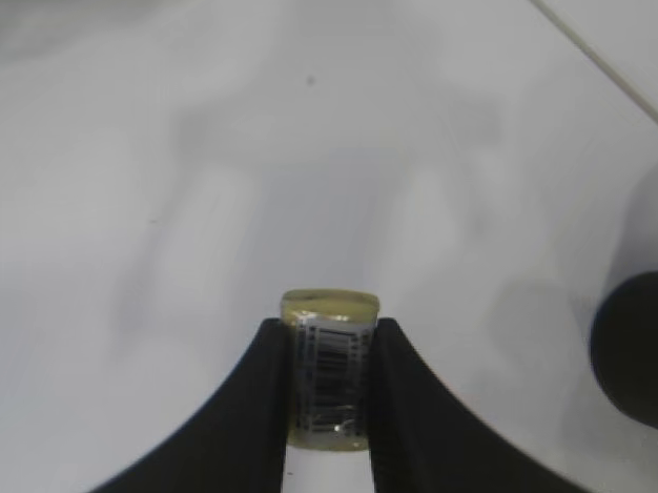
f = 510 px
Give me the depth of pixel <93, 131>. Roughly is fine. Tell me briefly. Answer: The depth is 248 millimetres.
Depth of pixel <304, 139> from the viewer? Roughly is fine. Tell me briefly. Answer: It's about 255 millimetres away.
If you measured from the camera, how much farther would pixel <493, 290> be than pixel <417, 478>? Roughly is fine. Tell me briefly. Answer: Something like 194 millimetres.
